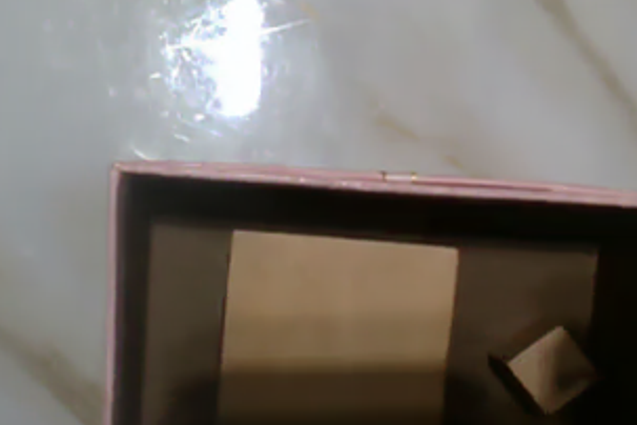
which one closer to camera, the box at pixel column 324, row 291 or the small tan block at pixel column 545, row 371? The box.
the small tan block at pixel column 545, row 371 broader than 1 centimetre Yes.
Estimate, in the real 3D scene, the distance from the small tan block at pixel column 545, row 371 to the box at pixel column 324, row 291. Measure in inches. 4 inches.
